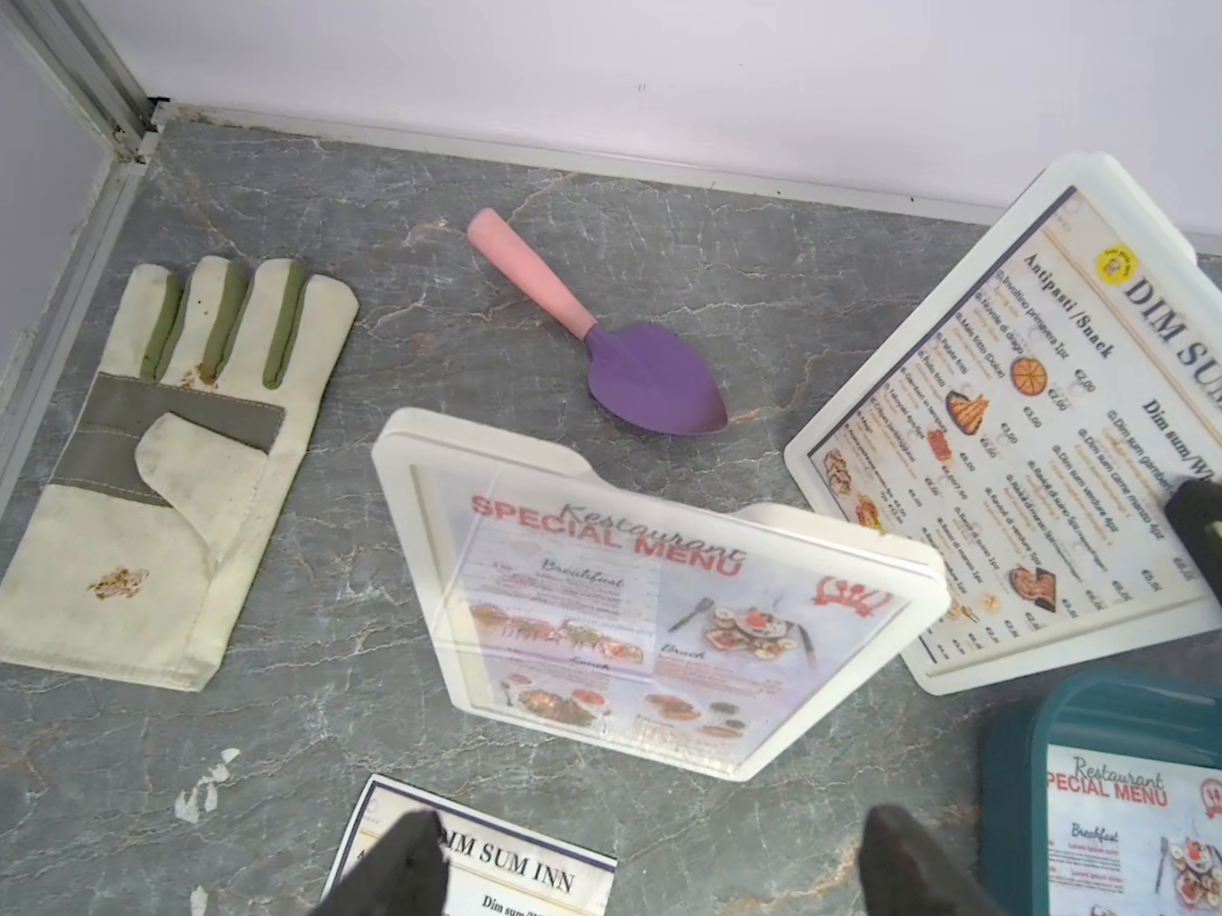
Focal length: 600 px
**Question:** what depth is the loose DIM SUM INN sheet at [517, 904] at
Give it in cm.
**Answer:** In this image, the depth of the loose DIM SUM INN sheet at [517, 904] is roughly 31.3 cm.

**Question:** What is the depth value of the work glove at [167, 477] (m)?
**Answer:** From where the picture was taken, the work glove at [167, 477] is about 0.359 m away.

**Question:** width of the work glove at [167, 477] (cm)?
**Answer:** The width of the work glove at [167, 477] is 13.6 cm.

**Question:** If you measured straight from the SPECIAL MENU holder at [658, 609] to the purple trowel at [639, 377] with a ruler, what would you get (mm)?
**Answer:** The segment joining the SPECIAL MENU holder at [658, 609] and the purple trowel at [639, 377] has a length of 232 mm.

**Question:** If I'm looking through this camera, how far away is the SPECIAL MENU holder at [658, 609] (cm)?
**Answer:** The camera is separated from the SPECIAL MENU holder at [658, 609] by 20.8 cm.

